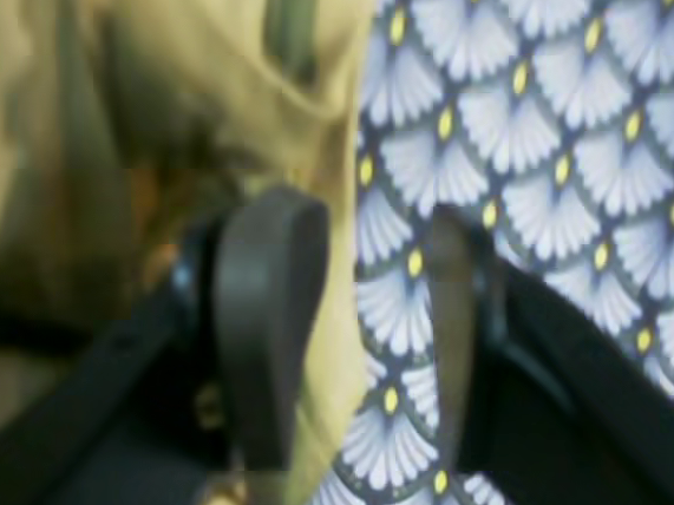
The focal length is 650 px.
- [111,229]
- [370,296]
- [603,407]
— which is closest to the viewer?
[603,407]

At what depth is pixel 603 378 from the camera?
73 millimetres

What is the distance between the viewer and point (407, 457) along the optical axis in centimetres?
18.4

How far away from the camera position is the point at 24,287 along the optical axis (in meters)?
0.130

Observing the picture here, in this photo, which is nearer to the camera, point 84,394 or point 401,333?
point 84,394

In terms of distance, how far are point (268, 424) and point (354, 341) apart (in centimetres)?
9.1

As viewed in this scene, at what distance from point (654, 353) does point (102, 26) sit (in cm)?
17.8

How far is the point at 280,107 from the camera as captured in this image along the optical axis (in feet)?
0.480

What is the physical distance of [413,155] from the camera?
7.21 inches

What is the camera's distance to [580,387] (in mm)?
71

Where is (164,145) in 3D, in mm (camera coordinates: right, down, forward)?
(-40, -25, 156)

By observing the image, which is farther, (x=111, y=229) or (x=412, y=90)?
(x=412, y=90)

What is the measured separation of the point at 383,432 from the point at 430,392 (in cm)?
1.8

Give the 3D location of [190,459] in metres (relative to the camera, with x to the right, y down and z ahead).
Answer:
(-0.020, 0.029, 0.090)

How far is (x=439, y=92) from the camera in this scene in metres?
0.184

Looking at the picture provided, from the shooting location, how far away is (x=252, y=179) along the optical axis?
0.159 metres

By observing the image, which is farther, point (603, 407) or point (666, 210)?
point (666, 210)

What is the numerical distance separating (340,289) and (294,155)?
41 millimetres

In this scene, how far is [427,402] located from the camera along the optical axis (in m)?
0.185

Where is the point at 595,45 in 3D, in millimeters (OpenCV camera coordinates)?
(77, -61, 193)

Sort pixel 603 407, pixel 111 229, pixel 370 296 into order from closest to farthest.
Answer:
pixel 603 407 < pixel 111 229 < pixel 370 296

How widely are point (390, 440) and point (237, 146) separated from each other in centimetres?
9.3

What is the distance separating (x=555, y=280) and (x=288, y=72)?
10.0 cm
